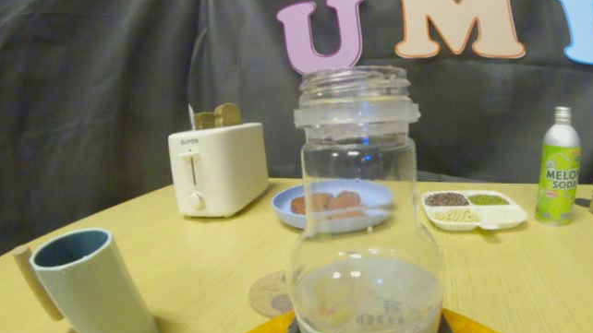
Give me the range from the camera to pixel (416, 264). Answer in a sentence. The estimated depth of pixel (416, 264) from the camera is 9.0 cm.
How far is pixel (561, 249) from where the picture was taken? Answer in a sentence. Pixel (561, 249) sits 24.9 cm from the camera.
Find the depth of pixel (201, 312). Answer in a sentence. The photo places pixel (201, 312) at a depth of 25.6 cm.
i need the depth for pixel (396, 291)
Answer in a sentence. Measured from the camera, pixel (396, 291) is 8.5 cm away.
